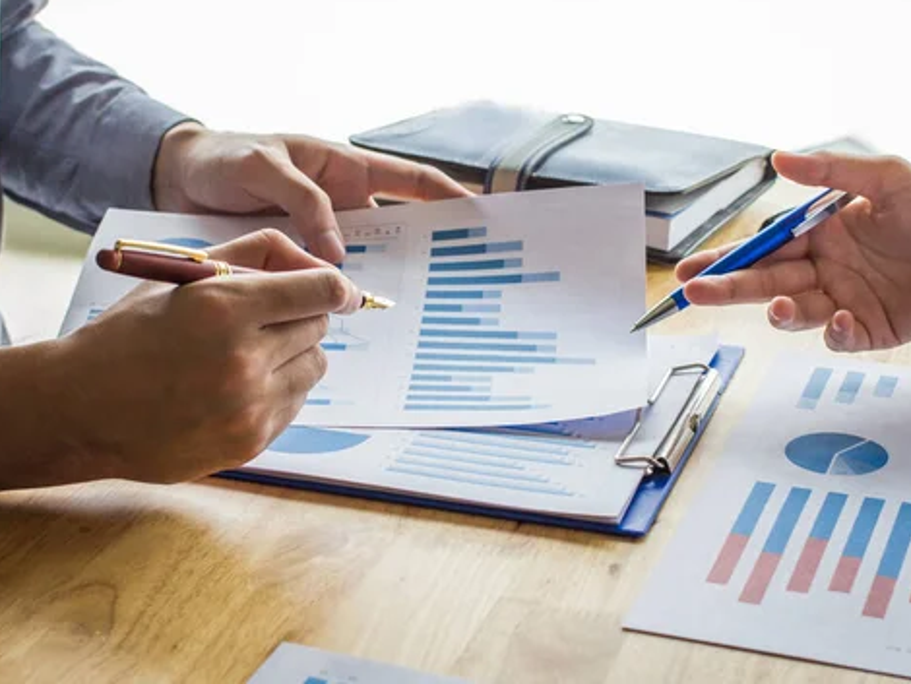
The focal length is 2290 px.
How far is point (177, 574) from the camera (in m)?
0.961
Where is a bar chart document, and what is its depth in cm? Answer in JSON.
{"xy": [460, 309], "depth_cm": 112.9}
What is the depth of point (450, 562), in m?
0.962
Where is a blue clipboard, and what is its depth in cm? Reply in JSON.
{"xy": [621, 528], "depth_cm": 97.7}
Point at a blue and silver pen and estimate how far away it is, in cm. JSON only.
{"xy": [756, 248], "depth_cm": 112.6}
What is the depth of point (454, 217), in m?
1.172
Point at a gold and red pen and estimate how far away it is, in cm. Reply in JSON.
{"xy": [183, 264], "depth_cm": 99.3}
